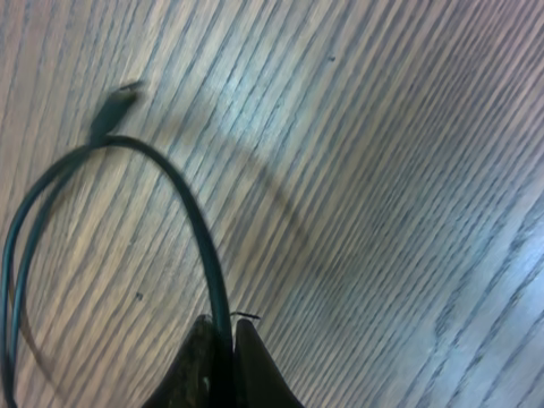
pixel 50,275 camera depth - 180 mm.
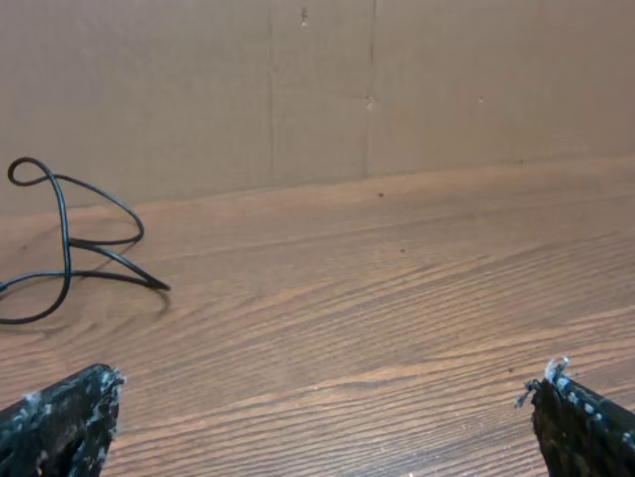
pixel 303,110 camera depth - 608 mm.
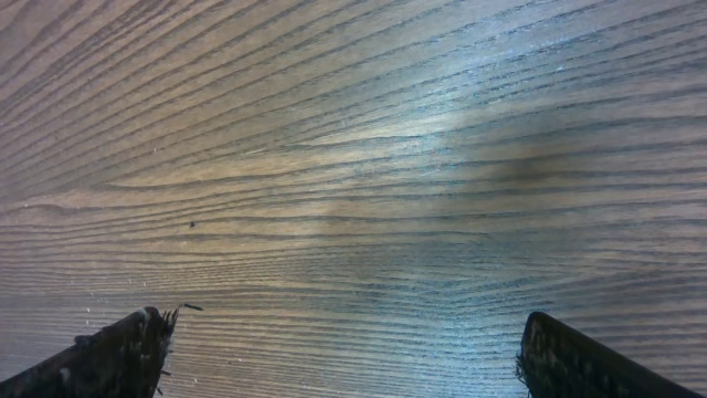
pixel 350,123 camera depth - 165 mm.
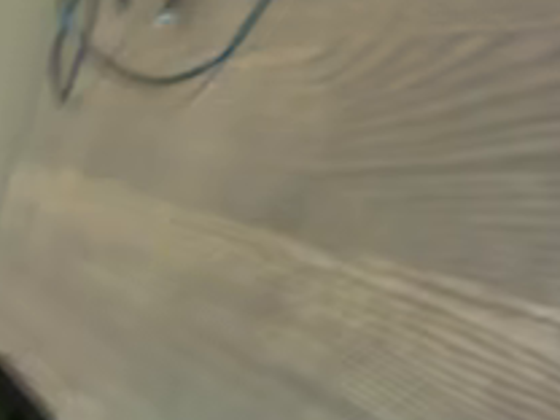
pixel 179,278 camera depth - 602 mm.
